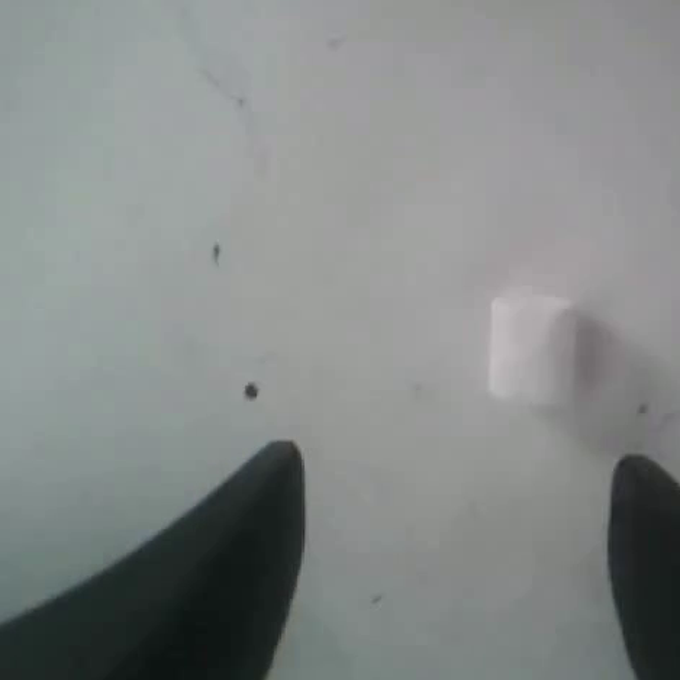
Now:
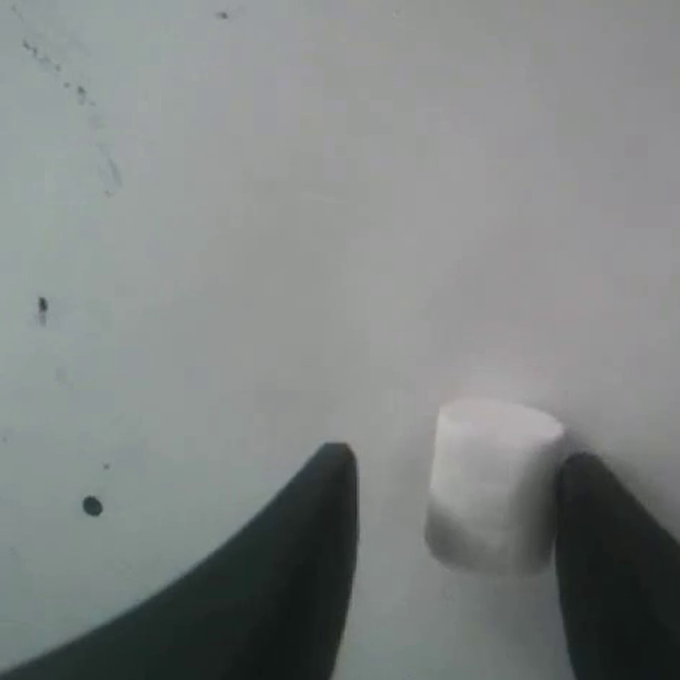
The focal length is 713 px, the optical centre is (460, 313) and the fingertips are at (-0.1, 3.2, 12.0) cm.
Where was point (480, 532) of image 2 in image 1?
[524, 372]
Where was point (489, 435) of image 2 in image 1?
[525, 309]
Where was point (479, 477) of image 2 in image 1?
[521, 337]
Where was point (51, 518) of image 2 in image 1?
[221, 403]
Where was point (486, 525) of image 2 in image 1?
[528, 367]
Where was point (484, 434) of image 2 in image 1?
[522, 309]
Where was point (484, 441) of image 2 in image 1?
[523, 313]
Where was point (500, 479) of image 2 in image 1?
[536, 335]
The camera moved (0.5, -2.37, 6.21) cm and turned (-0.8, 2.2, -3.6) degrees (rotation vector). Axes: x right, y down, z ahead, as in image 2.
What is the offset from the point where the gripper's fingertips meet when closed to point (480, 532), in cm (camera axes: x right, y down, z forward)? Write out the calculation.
Same point in image 1: (524, 372)
Lens distortion: small
With the camera's turn undone = (524, 372) rotated by (0.8, -2.2, 3.6) degrees = (493, 365)
Parallax in y = 365 − 532 = -167 px
Pixels from centre = 365 − 313 = 52 px
Depth = (focal length × move down − pixels from centre × move ahead) ÷ parallax = (713 × (-2.37) − 52 × 6.21) ÷ (-167) = (-1689.81 − 322.92) ÷ (-167) = -2012.73 ÷ (-167) = 12.1 cm
Right of the camera = (x − centre x) × depth ÷ focal length = (480 − 460) × 12.1 ÷ 713 = 0.3 cm
Down from the camera = (y − centre y) × depth ÷ focal length = (532 − 313) × 12.1 ÷ 713 = 3.7 cm
From the fingertips = (right, down, depth) − fingertips = (0.3, 3.7, 12.1) − (-0.1, 3.2, 12.0) = (0.4, 0.5, 0.1) cm
Between the fingers? yes
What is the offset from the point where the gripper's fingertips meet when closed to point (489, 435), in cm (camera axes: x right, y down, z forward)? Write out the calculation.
Same point in image 1: (525, 309)
Lens distortion: small
With the camera's turn undone = (525, 309) rotated by (0.8, -2.2, 3.6) degrees = (498, 302)
Parallax in y = 302 − 435 = -133 px
Pixels from centre = 302 − 313 = -11 px
Depth = (focal length × move down − pixels from centre × move ahead) ÷ parallax = (713 × (-2.37) − (-11) × 6.21) ÷ (-133) = (-1689.81 − (-68.31)) ÷ (-133) = -1621.5 ÷ (-133) = 12.2 cm
Right of the camera = (x − centre x) × depth ÷ focal length = (489 − 460) × 12.2 ÷ 713 = 0.5 cm
Down from the camera = (y − centre y) × depth ÷ focal length = (435 − 313) × 12.2 ÷ 713 = 2.1 cm
From the fingertips = (right, down, depth) − fingertips = (0.5, 2.1, 12.2) − (-0.1, 3.2, 12.0) = (0.6, -1.1, 0.2) cm
Between the fingers? maybe
